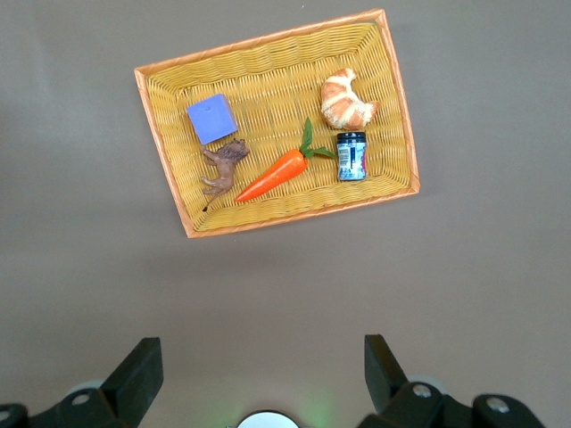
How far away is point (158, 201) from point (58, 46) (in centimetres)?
30.6

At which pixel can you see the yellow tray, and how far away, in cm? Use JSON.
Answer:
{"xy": [268, 40], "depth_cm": 49.7}

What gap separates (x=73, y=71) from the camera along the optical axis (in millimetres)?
583

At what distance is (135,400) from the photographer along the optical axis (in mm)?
122

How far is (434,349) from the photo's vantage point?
0.647 meters

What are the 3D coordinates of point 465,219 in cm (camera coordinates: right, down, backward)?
(31.5, 0.8, -61.0)

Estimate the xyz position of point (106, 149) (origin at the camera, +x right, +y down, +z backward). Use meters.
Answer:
(-0.318, -0.116, -0.602)

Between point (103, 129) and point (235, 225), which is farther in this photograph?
point (103, 129)

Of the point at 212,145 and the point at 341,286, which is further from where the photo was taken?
the point at 341,286

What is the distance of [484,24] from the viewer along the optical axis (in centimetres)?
55.5

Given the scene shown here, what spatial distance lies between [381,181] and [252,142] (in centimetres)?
22.9

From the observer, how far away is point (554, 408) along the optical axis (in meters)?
0.661

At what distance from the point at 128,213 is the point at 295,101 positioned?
0.357 m

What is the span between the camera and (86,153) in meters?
0.604

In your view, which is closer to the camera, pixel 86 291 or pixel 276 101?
pixel 276 101

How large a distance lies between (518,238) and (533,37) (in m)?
0.335

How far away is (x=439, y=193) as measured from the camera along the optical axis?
1.976 feet

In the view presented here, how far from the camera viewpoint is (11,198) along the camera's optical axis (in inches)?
24.37
